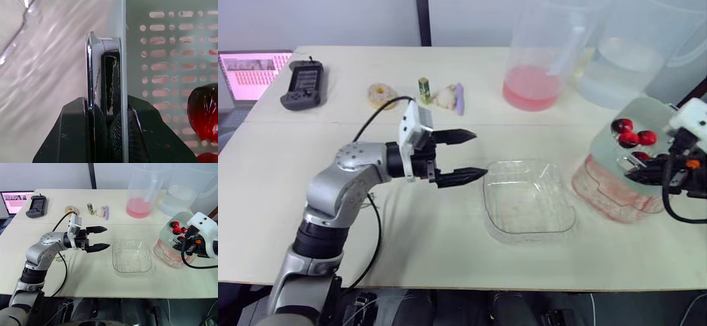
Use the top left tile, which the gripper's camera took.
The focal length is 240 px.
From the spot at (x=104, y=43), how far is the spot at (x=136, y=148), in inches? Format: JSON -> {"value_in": 1.4}
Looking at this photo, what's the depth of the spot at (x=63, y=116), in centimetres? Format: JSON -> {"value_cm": 7.4}
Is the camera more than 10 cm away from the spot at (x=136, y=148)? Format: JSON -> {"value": false}
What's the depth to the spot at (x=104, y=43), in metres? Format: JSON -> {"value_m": 0.084}
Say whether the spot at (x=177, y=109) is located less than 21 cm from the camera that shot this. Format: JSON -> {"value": true}
